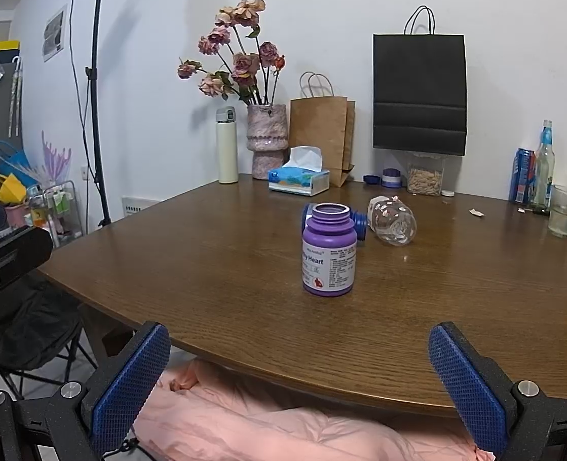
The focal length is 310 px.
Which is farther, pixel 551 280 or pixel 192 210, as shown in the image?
pixel 192 210

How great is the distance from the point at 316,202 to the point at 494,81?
2.104ft

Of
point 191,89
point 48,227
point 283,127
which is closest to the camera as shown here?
point 283,127

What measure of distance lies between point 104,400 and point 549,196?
3.376 feet

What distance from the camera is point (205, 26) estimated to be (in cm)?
97.9

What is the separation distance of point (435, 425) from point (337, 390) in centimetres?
17.1

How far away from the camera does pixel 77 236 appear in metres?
1.737

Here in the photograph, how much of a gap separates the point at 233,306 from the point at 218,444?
15.7 cm

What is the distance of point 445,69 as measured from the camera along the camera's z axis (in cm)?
62.9

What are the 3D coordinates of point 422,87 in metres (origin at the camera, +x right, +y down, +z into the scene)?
(0.350, -0.366, 0.677)

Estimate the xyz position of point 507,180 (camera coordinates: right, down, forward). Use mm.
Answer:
(670, -151, 750)

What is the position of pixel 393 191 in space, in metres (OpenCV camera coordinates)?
(0.307, -0.108, 0.825)

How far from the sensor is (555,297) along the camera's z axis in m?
0.299

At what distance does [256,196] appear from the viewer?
800mm

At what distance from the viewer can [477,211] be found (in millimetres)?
665

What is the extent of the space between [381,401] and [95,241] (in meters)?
0.565

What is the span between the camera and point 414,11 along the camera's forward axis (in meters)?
0.690

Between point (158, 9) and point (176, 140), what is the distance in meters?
0.622

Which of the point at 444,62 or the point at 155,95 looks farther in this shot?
the point at 155,95

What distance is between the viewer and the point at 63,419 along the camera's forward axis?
0.051 meters

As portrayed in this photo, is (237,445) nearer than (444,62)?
Yes

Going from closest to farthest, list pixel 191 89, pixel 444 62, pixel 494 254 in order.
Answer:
pixel 494 254 < pixel 444 62 < pixel 191 89

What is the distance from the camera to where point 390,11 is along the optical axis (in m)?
0.721
